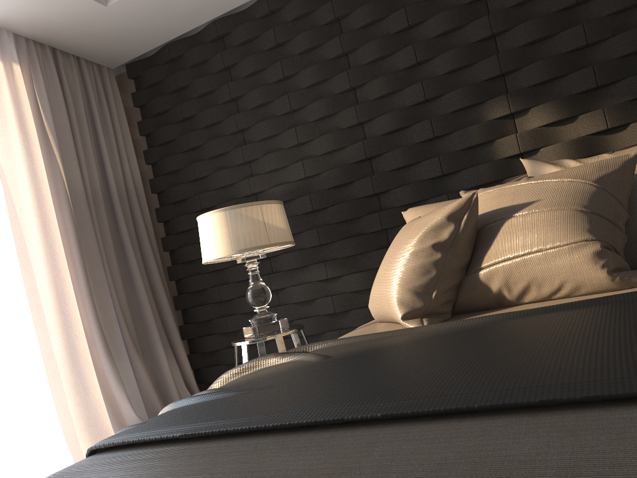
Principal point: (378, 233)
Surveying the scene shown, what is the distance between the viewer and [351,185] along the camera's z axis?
306 centimetres

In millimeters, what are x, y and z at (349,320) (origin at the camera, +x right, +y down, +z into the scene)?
(-168, 493, 3113)

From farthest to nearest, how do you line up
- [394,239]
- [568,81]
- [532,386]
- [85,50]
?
[85,50], [568,81], [394,239], [532,386]

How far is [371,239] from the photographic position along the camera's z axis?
119 inches

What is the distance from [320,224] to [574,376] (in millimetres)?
2459

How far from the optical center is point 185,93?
354 cm

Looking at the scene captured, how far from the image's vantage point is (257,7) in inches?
128

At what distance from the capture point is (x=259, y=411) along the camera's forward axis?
3.45 ft

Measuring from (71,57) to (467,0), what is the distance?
2.45 meters

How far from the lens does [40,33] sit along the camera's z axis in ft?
10.2

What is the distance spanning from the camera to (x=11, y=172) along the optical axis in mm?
2820

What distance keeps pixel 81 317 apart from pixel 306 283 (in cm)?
125

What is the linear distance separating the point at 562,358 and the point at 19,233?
287 cm

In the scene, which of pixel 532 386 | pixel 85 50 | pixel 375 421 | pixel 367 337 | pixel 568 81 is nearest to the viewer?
pixel 532 386

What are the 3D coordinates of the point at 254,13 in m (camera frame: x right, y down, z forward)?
(-0.74, -1.31, 3.26)

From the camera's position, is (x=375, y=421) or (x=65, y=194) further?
(x=65, y=194)

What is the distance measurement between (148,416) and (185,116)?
6.08 ft

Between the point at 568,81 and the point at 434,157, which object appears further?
the point at 434,157

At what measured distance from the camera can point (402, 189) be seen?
2898 mm

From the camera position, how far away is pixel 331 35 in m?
3.06

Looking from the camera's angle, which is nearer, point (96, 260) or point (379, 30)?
point (379, 30)

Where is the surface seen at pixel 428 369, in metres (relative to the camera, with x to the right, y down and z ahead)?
(0.09, 0.26, 1.03)

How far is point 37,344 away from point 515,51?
110 inches
